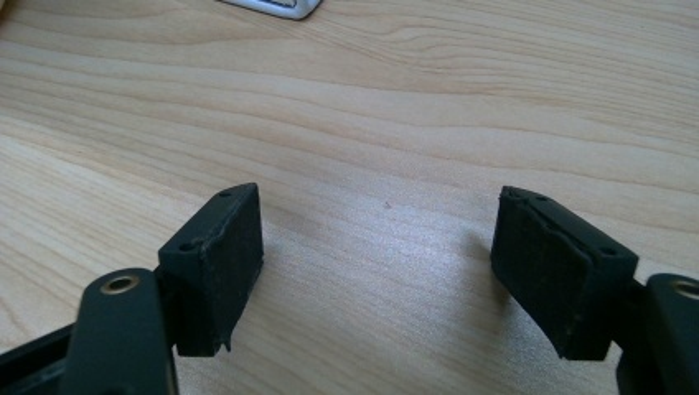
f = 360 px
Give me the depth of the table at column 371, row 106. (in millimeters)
I'd say 134 mm.
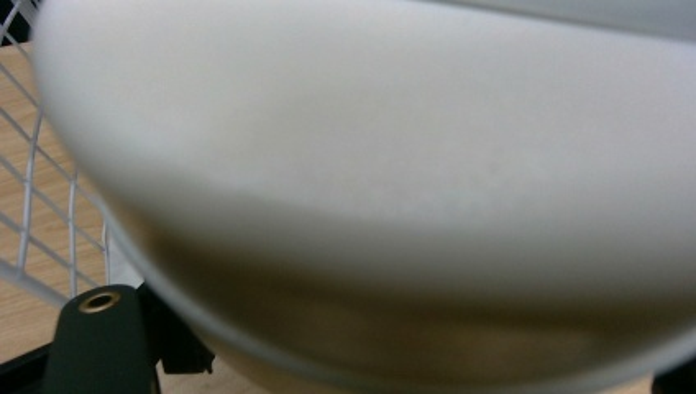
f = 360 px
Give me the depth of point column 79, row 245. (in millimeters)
I'd say 191 mm.
